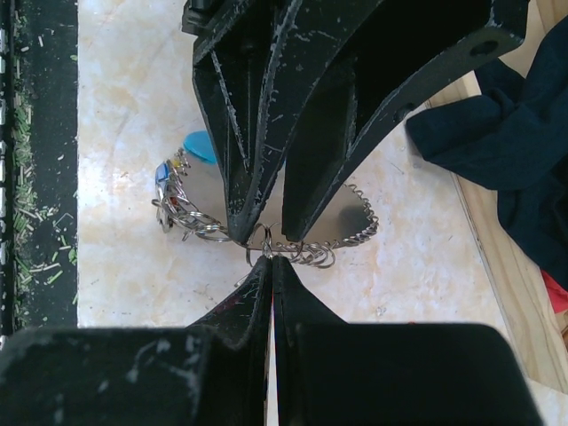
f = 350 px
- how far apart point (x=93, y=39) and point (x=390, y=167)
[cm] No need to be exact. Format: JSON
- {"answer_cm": 28}
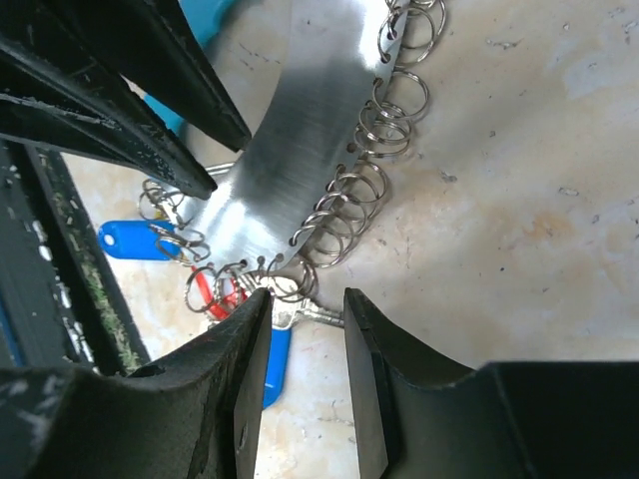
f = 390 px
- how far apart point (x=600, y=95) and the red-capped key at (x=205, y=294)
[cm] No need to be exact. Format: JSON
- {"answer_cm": 19}
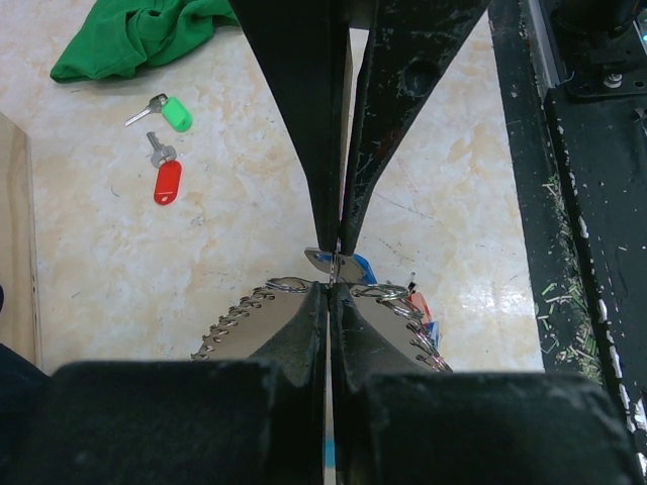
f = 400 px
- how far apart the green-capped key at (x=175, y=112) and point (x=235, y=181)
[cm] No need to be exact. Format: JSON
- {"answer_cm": 11}
